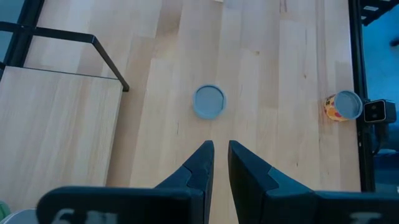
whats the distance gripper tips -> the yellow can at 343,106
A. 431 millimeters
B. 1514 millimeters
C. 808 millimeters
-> A. 431 millimeters
